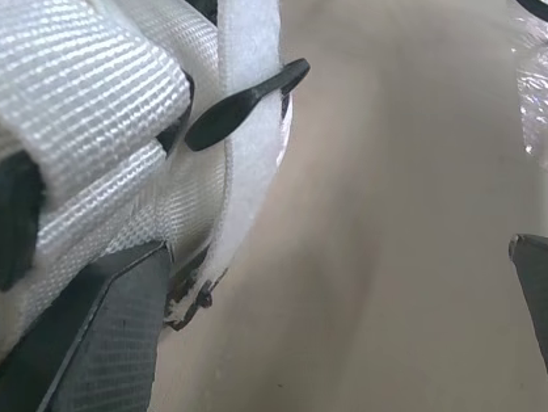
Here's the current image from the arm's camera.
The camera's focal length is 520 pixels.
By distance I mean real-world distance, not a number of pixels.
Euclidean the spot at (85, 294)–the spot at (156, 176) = 2.2cm
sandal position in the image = no sandal visible
